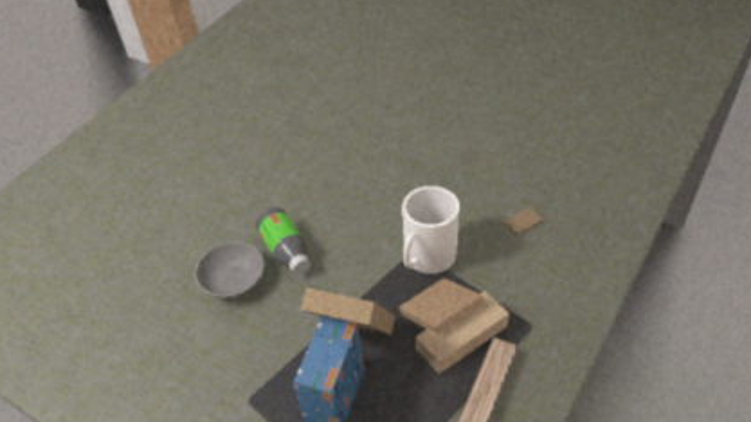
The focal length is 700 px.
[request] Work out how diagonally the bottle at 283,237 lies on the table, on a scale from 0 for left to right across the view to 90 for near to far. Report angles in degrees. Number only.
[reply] 60
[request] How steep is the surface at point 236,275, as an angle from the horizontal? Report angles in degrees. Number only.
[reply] 1
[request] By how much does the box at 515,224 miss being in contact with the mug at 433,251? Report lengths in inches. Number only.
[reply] 3.8
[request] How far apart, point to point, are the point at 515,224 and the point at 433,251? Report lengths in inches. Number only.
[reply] 6.8
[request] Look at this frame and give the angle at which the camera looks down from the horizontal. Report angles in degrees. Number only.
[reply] 46
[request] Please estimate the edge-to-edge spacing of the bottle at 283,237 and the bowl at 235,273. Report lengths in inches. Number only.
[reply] 0.7
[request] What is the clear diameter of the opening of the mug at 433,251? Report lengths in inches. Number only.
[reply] 2.9
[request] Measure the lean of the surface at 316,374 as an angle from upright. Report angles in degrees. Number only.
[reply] 90
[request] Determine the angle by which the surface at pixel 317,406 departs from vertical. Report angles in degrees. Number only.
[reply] 0
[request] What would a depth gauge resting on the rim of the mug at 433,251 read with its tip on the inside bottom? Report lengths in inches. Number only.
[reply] 4.1
